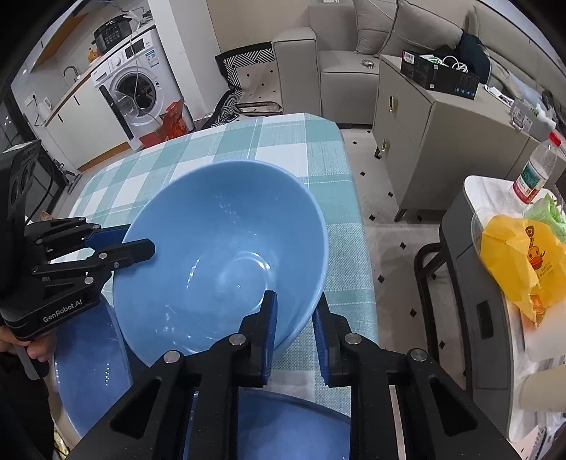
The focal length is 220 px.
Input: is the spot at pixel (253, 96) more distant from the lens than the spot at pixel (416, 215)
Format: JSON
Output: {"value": true}
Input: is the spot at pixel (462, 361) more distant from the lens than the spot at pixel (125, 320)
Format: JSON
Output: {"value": true}
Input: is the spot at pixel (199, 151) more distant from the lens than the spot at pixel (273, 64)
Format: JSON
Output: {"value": false}
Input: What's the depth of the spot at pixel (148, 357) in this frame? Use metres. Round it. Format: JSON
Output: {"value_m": 0.11}
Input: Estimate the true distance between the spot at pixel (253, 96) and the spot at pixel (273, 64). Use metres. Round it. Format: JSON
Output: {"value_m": 0.31}
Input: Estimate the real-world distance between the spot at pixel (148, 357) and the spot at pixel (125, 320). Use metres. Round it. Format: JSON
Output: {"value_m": 0.04}
